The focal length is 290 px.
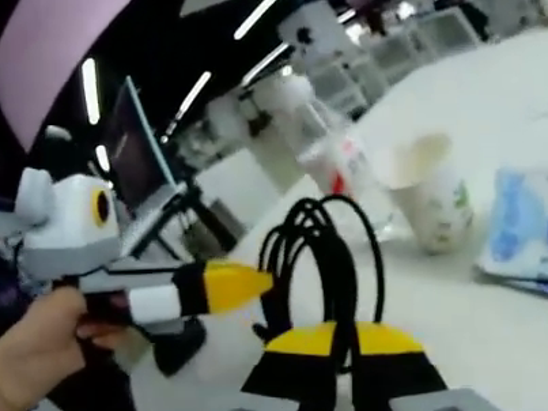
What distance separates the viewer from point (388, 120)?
0.58 meters

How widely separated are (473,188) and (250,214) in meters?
1.79

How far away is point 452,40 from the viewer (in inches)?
60.42

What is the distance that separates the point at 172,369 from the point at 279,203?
1.198ft

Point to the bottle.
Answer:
[318, 143]

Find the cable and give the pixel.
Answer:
[286, 238]

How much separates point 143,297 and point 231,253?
367 mm

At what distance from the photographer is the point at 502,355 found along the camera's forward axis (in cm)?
11.0

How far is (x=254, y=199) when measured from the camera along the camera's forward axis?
2028mm

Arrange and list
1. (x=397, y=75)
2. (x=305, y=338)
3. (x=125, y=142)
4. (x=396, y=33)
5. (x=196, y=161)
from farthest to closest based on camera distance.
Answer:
(x=196, y=161) > (x=397, y=75) > (x=396, y=33) > (x=125, y=142) > (x=305, y=338)

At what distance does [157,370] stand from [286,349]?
1.251ft

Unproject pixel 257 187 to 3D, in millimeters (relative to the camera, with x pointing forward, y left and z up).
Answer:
(2054, 117, 129)

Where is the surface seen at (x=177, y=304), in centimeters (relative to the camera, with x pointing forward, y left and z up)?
(16.2, 6.1, -5.9)

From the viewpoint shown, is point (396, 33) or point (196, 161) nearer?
point (396, 33)

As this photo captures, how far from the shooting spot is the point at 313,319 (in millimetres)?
253

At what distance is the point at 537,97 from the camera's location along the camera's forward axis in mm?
259

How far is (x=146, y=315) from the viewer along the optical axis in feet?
0.50

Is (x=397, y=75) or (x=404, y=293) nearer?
(x=404, y=293)

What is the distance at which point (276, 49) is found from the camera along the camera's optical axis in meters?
4.81
